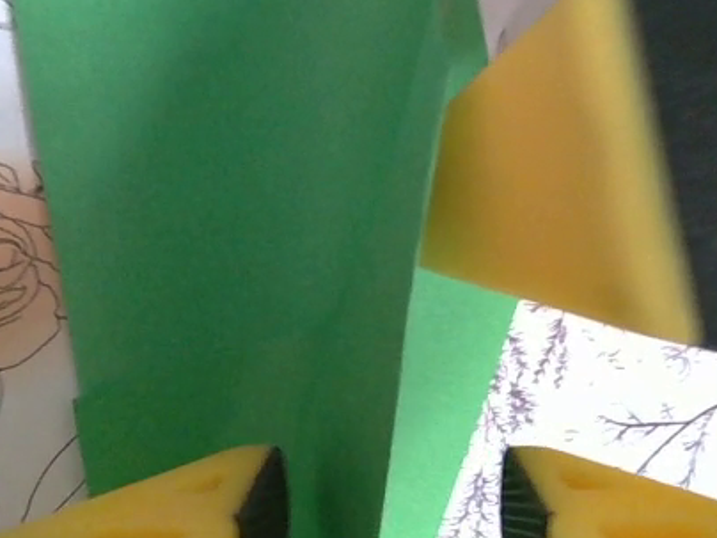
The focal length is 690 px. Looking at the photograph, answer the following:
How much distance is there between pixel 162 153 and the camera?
4.35 inches

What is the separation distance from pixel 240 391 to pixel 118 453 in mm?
21

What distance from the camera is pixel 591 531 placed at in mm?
68

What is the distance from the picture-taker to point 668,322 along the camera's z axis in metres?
0.061

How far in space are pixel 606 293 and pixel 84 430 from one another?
0.076 m

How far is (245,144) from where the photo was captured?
0.119 m

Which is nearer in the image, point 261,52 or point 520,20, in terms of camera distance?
point 261,52

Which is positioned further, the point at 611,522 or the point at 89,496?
the point at 89,496

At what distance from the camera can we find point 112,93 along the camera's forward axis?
107mm

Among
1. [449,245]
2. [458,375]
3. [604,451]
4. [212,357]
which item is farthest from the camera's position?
[604,451]

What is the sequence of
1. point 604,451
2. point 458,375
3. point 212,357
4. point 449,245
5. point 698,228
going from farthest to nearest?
1. point 604,451
2. point 458,375
3. point 212,357
4. point 449,245
5. point 698,228

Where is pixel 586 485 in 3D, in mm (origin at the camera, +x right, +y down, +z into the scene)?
(26, 24, 78)

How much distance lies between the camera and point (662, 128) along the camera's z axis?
0.197 feet

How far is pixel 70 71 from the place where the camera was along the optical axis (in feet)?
0.339

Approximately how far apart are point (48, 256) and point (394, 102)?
2.72 inches

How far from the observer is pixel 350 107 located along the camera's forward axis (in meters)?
0.130

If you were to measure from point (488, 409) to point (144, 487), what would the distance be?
8.4cm

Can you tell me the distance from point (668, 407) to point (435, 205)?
0.131m

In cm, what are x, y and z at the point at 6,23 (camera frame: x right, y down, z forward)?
(-5.1, -3.5, 9.9)

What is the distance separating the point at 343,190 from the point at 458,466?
60 mm

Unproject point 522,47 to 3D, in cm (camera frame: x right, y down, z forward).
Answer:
(1.7, -2.3, 6.8)

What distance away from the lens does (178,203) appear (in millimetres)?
112

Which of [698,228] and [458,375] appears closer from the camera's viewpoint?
[698,228]
